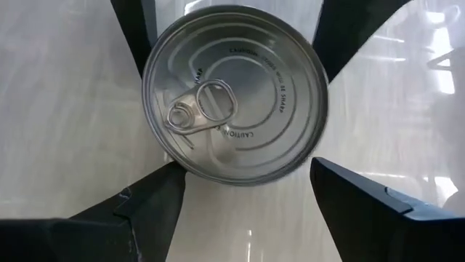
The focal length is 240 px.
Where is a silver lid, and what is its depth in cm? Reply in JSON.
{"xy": [235, 83], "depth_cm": 9.6}
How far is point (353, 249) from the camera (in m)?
0.078
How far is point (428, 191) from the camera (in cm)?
15.6
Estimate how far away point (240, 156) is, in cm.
9.1
